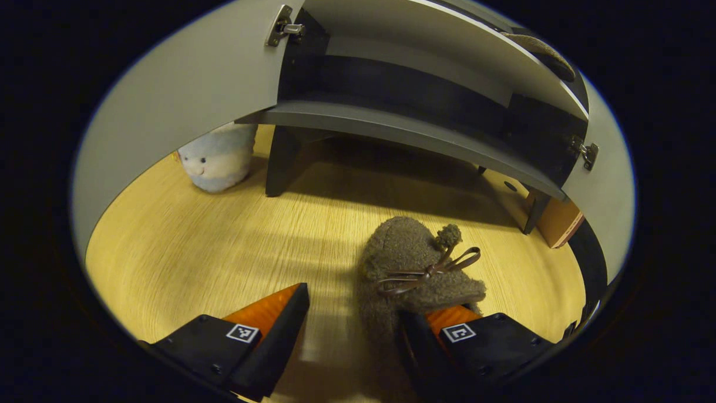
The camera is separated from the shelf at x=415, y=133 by 14.3 centimeters.
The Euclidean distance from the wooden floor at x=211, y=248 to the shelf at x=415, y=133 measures 23.3 centimeters.
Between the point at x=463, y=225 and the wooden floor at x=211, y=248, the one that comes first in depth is the wooden floor at x=211, y=248.
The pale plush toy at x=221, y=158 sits 18.0 centimeters from the camera.
